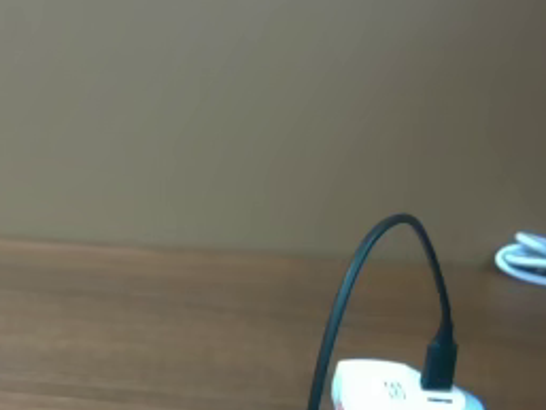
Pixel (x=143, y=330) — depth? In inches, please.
19.3in.
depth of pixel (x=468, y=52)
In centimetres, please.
61.7cm.
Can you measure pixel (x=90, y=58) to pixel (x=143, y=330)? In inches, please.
9.3in.
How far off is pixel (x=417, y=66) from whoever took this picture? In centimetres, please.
61.5cm.
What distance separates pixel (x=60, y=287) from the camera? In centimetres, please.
53.5cm.
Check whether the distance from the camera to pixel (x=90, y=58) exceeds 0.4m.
Yes.
